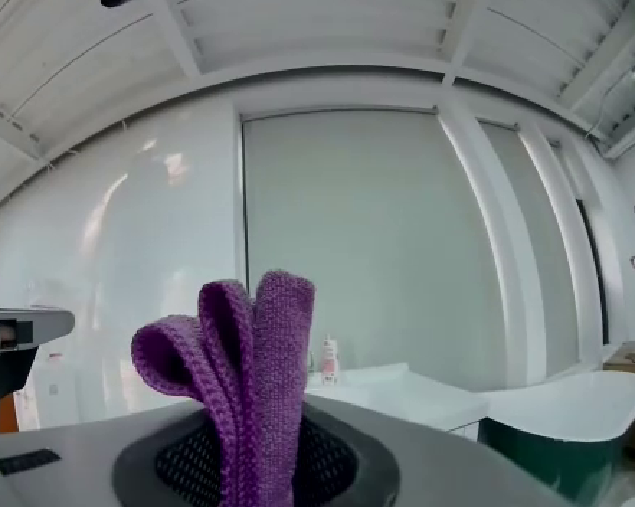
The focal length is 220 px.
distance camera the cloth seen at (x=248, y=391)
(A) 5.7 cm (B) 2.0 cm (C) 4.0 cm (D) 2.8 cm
A
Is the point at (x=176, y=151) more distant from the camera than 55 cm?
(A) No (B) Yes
B
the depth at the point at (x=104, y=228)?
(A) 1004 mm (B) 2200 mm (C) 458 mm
A
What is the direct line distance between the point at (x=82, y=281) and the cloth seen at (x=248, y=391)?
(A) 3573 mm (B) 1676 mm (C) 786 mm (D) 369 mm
B
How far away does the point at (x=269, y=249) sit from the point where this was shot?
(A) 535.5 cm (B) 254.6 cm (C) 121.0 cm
C
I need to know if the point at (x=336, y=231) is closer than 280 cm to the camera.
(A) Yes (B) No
A
